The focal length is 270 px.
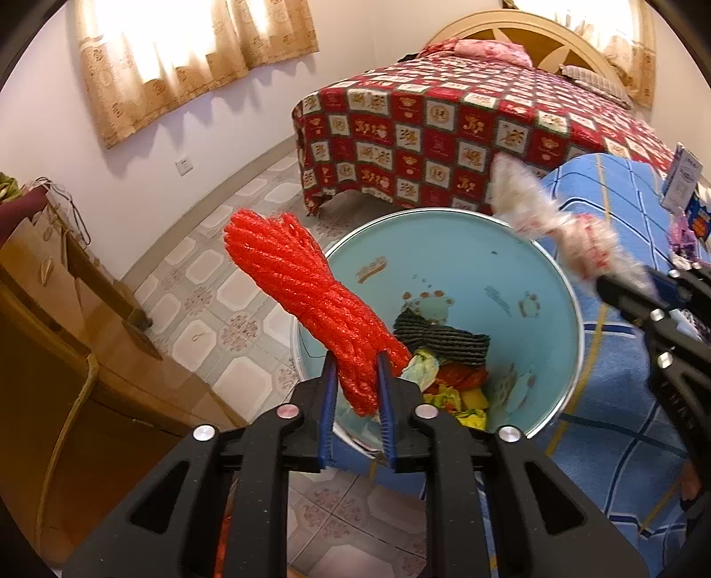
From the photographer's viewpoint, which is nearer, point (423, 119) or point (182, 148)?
point (423, 119)

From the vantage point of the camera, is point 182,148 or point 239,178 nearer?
point 182,148

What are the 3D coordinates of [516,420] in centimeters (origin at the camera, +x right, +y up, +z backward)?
(12.9, -10.3, -17.4)

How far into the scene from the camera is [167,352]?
0.896 metres

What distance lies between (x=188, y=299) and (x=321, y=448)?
4.010ft

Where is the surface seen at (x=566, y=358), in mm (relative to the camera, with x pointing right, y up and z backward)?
(153, -48, -152)

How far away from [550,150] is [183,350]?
1349 mm

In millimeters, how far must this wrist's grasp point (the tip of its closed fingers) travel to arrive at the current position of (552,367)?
162

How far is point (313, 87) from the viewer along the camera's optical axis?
1.655m

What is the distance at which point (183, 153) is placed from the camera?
3.688ft

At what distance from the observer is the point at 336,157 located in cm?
91.0

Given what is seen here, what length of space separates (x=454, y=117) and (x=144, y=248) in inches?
60.04

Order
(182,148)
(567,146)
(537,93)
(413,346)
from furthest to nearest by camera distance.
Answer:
(182,148) > (537,93) > (567,146) > (413,346)

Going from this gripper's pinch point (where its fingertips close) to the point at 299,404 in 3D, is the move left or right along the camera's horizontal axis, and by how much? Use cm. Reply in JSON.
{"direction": "left", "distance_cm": 1.8}

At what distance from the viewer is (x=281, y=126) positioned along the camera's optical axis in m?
1.613

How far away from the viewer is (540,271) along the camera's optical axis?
7.95 inches

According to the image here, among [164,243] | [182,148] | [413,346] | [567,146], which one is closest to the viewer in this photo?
[413,346]

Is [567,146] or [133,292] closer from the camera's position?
[567,146]

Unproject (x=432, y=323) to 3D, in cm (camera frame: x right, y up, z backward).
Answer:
(10.5, -4.3, -36.6)

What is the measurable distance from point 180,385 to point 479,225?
62.4 cm

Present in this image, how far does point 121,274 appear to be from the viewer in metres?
1.061

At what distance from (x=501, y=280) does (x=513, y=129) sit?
521 mm

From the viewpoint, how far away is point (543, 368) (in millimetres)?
187

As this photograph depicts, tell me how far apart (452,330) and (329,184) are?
2.832ft

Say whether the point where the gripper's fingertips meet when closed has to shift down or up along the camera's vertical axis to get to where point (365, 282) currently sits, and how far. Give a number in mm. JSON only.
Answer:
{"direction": "up", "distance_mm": 44}

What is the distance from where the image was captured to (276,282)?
0.360 ft

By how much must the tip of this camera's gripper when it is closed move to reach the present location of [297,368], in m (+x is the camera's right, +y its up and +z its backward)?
(-0.038, -0.015, -0.041)
